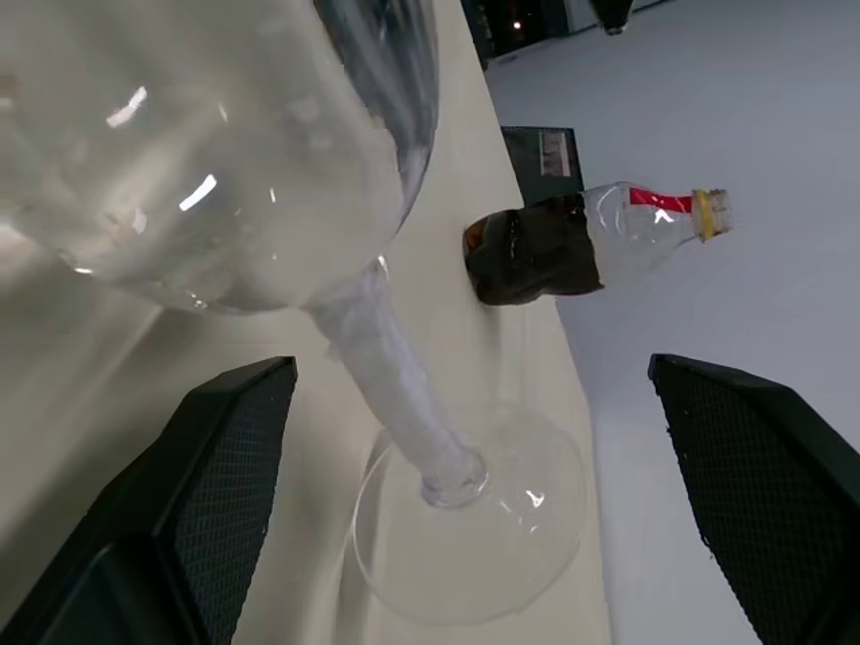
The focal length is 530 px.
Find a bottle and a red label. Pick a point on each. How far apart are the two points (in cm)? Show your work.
Bottle: at (569, 245), depth ≈ 31.9 cm
Red label: at (640, 198), depth ≈ 30.8 cm
Offset in the image plane ≈ 4.7 cm
Depth offset = 31.9 - 30.8 = 1.1 cm
Distance = √(offset in the image plane² + depth offset²) = √(4.7² + 1.1²) = 4.8 cm
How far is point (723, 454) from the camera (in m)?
0.08
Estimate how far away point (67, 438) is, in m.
0.09
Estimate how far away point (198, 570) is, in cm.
6.0
